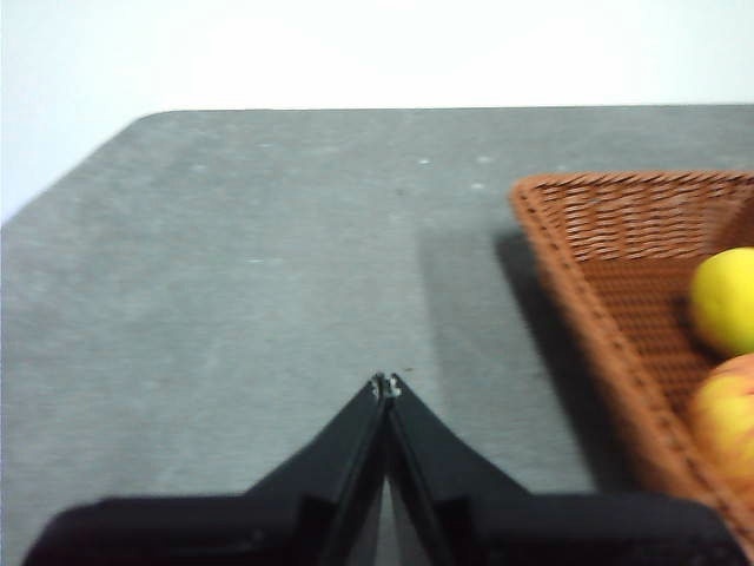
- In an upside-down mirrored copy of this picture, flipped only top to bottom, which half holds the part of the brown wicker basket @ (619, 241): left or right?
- Right
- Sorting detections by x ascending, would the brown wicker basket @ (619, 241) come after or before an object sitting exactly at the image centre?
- After
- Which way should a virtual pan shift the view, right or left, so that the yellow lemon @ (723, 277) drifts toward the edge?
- Left
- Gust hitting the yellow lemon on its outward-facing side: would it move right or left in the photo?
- Left
